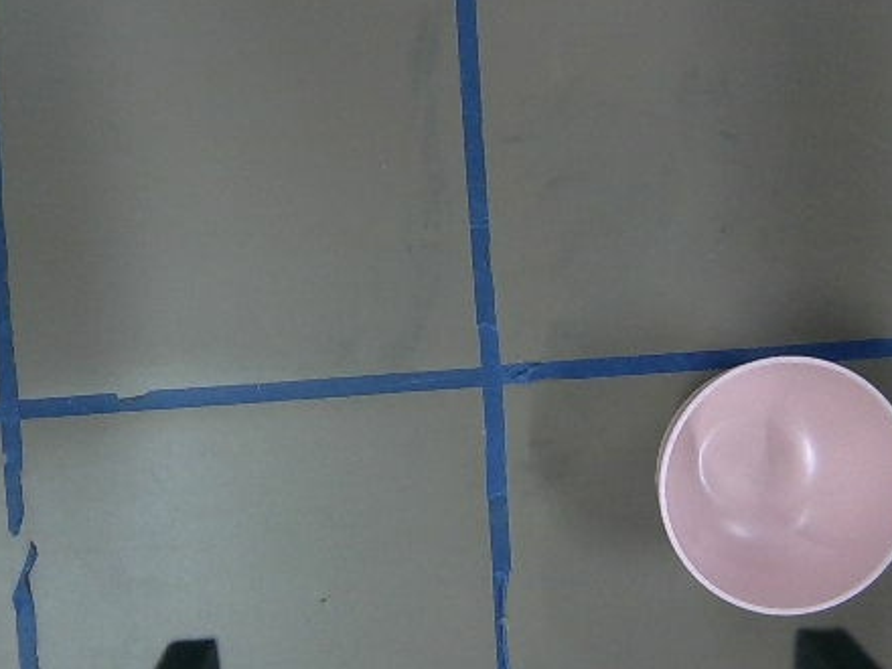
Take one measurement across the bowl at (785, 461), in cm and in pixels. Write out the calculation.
Physical size ≈ 12.1 cm
Edges: (786, 357), (786, 615)
Size in the image = 615 − 357 = 258 px
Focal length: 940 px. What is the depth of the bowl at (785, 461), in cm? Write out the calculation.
Depth = focal length × physical size ÷ size in the image = 940 × 12.1 ÷ 258 = 44.1 cm
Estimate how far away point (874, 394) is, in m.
0.435
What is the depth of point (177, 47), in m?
0.463
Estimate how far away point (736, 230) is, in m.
0.475
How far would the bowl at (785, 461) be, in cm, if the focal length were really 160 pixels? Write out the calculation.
Depth = focal length × physical size ÷ size in the image = 160 × 12.1 ÷ 258 = 7.5 cm
